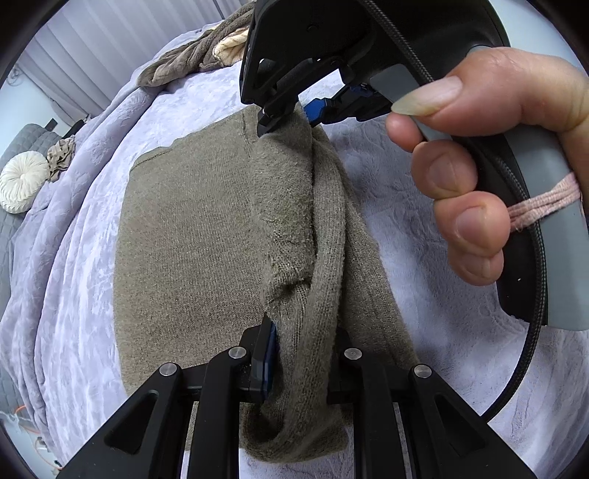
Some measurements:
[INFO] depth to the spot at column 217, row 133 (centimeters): 19.1
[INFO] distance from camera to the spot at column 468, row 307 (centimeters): 10.3
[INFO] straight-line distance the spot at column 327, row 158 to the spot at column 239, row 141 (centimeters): 8.4
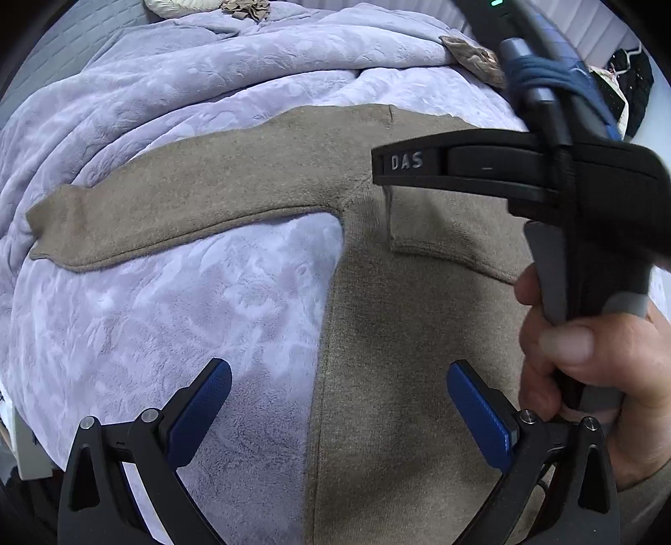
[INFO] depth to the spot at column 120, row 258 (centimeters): 16.1
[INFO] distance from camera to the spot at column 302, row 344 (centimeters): 16.3
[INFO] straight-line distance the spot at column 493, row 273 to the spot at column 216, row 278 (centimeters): 22.7
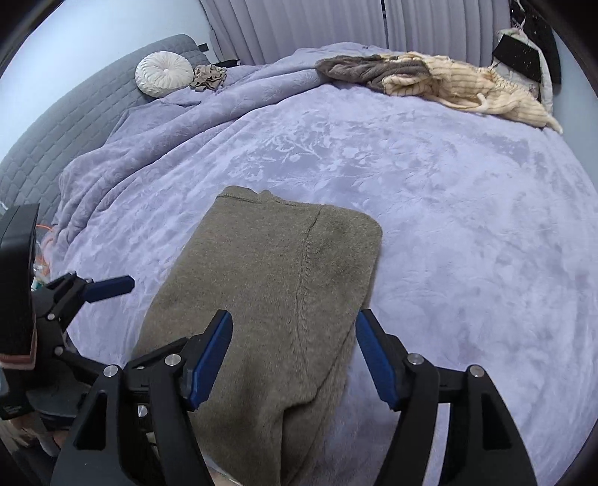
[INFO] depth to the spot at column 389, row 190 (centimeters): 28.3
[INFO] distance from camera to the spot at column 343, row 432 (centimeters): 14.1
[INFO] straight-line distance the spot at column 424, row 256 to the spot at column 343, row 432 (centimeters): 18.5
